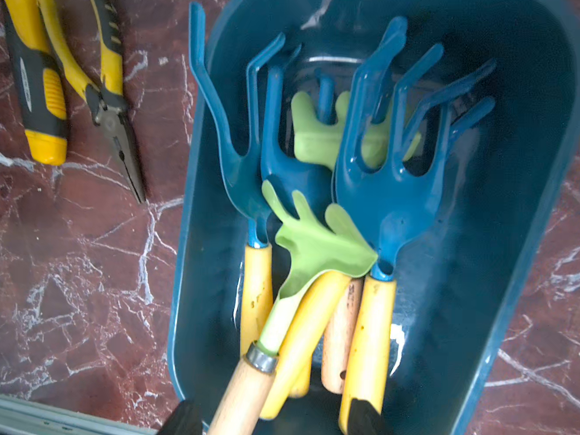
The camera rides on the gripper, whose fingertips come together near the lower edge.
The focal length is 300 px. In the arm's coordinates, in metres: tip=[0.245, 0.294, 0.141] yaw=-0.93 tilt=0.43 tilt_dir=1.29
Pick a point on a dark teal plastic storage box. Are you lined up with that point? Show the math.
Dark teal plastic storage box: pixel (462, 267)
Where the gripper would land: (311, 319)
Offset right in the picture: about 0.084 m
Offset up in the picture: about 0.029 m
Picture right, in the arm's axes = (cos(yaw), sin(yaw)) = (cos(-0.93), sin(-0.93)) = (0.598, -0.802)
Picture up, in the arm's axes = (-sin(yaw), cos(yaw)) = (0.802, 0.598)
Move = offset right * picture right + offset up * picture up = 0.084 * (0.598, -0.802) + 0.029 * (0.802, 0.598) = (0.073, -0.050) m
Goal = tip + move = (0.245, 0.294) + (0.073, -0.050) = (0.318, 0.244) m
Distance to move = sqrt(0.073^2 + (-0.050)^2) = 0.088 m
Lined up (within 0.02 m)? 0.088 >= 0.02, so no
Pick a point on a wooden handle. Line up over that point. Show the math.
Wooden handle: pixel (342, 322)
Where the gripper would land: (311, 319)
Offset right in the picture: about 0.017 m
Offset up in the picture: about -0.008 m
Picture right, in the arm's axes = (cos(yaw), sin(yaw)) = (cos(-0.93), sin(-0.93)) = (0.598, -0.802)
Picture up, in the arm's axes = (-sin(yaw), cos(yaw)) = (0.802, 0.598)
Move = offset right * picture right + offset up * picture up = 0.017 * (0.598, -0.802) + (-0.008) * (0.802, 0.598) = (0.004, -0.018) m
Goal = tip + move = (0.245, 0.294) + (0.004, -0.018) = (0.249, 0.276) m
Distance to move = sqrt(0.004^2 + (-0.018)^2) = 0.018 m
Already lined up (within 0.02 m)? 0.018 < 0.02, so yes
